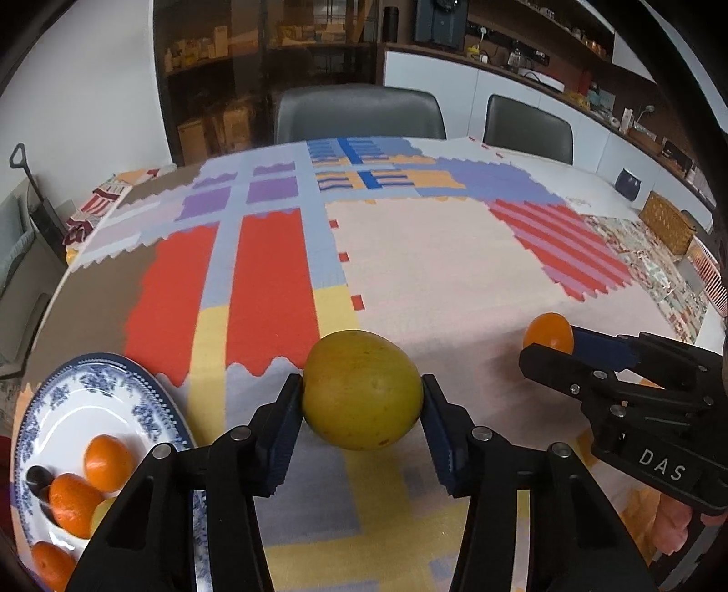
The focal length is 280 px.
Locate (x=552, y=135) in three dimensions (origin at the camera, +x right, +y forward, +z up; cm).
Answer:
(61.6, 61.0, 56.3)

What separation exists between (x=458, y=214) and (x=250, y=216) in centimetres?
21.8

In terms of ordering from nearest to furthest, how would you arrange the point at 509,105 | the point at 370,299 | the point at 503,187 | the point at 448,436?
the point at 448,436
the point at 370,299
the point at 503,187
the point at 509,105

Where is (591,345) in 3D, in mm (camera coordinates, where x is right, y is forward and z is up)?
(136, 123, -21)

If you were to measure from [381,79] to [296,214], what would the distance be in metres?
0.888

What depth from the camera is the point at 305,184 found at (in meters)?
0.306

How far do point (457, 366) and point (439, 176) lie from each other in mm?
290

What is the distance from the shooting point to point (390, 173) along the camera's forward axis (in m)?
0.335

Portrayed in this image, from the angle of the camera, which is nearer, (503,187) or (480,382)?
(480,382)

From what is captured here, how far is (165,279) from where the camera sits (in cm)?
19.8

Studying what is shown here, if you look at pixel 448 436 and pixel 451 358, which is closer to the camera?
pixel 448 436

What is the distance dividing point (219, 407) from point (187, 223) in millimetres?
221

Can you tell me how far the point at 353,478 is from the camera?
0.381 ft

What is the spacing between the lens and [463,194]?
1.021 feet

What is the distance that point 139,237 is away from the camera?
241 mm

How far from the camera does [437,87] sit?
766mm

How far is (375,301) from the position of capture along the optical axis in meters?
0.189
